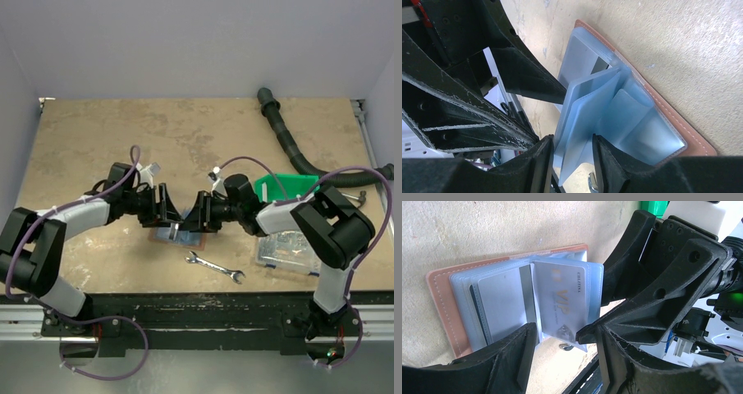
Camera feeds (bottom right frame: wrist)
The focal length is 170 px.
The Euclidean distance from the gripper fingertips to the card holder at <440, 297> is nine centimetres.
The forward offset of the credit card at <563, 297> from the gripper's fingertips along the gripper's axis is two centimetres.
